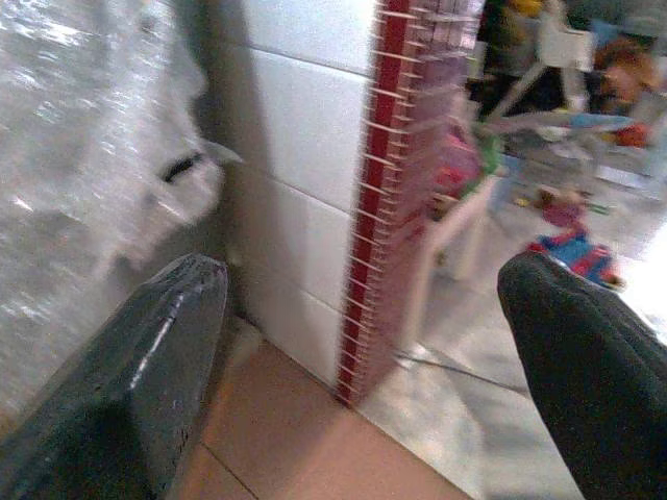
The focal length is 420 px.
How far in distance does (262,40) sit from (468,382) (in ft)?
2.75

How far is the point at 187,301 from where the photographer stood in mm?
75

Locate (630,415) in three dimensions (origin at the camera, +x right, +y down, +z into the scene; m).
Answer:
(0.044, 0.025, 0.062)

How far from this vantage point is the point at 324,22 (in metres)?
0.60

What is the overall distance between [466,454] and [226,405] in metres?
0.51

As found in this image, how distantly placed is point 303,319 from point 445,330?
0.41 meters

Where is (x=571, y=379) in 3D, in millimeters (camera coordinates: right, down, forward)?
(43, 24, 75)

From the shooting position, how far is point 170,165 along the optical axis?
365mm

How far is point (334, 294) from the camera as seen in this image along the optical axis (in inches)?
32.48

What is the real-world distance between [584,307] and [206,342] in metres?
0.07

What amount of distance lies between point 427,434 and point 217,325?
895mm

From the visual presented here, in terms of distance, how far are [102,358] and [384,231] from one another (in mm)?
628

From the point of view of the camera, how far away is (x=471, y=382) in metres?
0.98

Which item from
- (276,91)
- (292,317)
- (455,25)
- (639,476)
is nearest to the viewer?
(639,476)

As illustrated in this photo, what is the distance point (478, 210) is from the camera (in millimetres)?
1075

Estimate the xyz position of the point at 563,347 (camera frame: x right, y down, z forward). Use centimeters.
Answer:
(4.2, 1.8, 7.6)

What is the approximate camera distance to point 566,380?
0.08 metres

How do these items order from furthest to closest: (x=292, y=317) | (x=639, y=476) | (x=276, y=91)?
(x=292, y=317)
(x=276, y=91)
(x=639, y=476)

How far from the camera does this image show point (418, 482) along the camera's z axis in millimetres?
807

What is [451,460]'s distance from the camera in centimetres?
83.7

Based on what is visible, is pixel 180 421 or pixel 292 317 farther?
pixel 292 317

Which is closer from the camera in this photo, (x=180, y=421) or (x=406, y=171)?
(x=180, y=421)

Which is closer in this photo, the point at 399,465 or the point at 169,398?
the point at 169,398
